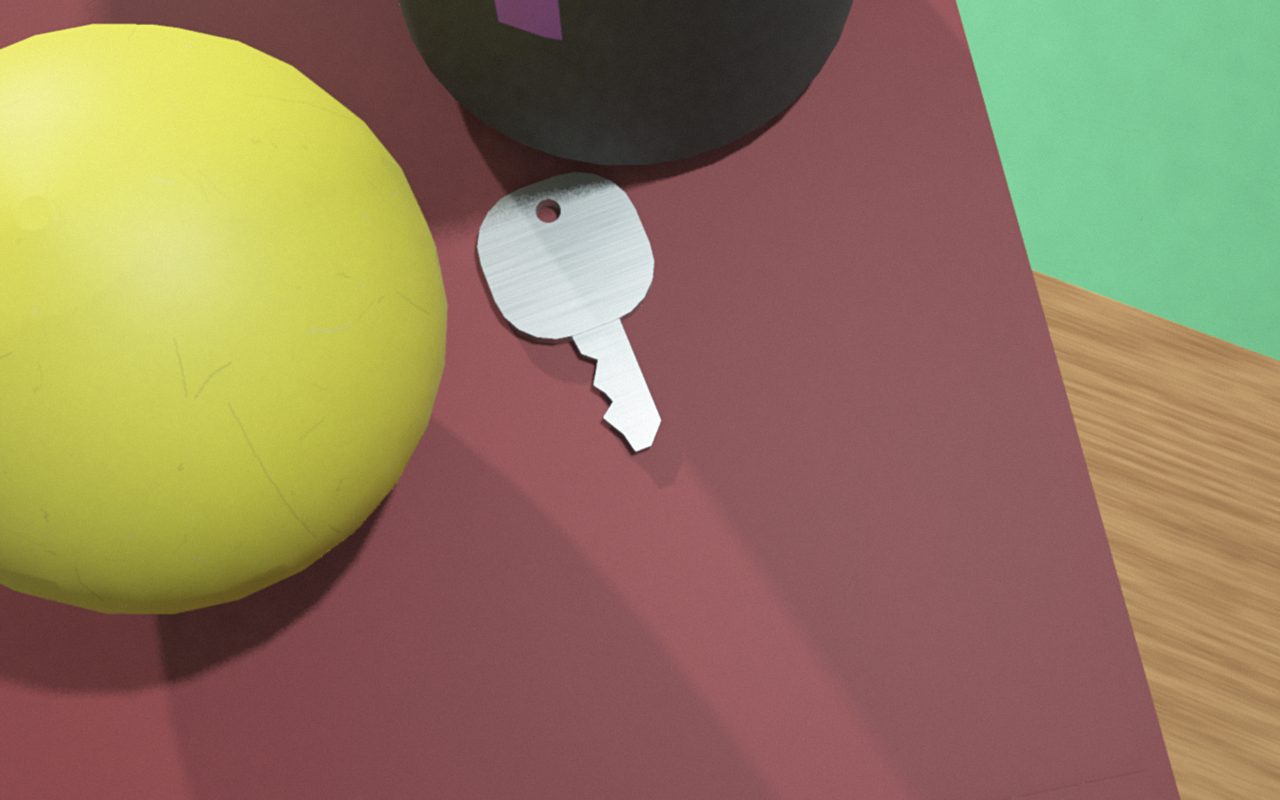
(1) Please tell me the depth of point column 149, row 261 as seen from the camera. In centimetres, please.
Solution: roughly 14.2 cm
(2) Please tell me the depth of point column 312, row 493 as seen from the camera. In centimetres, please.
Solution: roughly 15.8 cm
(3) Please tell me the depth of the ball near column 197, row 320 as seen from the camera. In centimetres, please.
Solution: roughly 14.3 cm
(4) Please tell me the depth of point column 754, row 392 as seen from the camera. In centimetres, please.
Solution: roughly 21.2 cm
